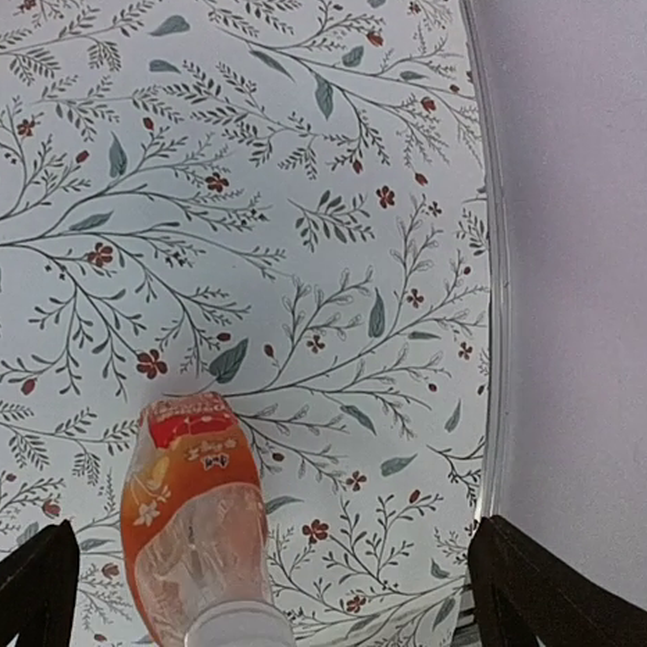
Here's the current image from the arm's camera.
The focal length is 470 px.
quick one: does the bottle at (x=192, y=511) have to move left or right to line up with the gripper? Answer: right
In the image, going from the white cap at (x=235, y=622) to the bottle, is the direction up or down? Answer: up
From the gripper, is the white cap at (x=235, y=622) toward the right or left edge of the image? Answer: left
